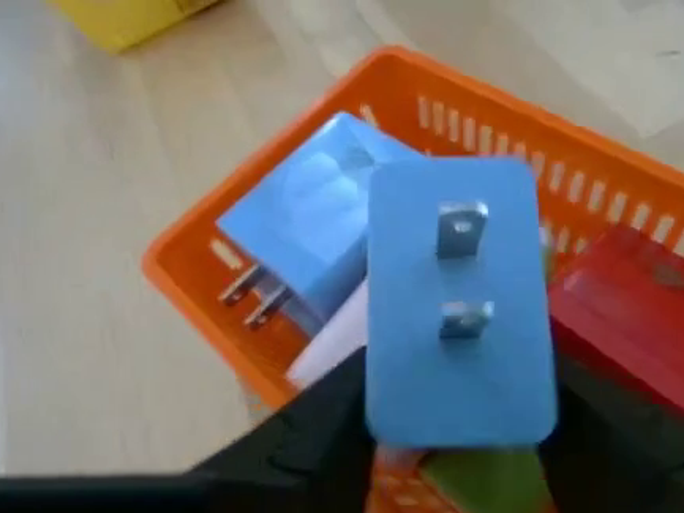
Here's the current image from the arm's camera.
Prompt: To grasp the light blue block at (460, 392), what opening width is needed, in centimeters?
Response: 2.7 centimeters

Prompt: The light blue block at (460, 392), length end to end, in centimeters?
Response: 4.6 centimeters

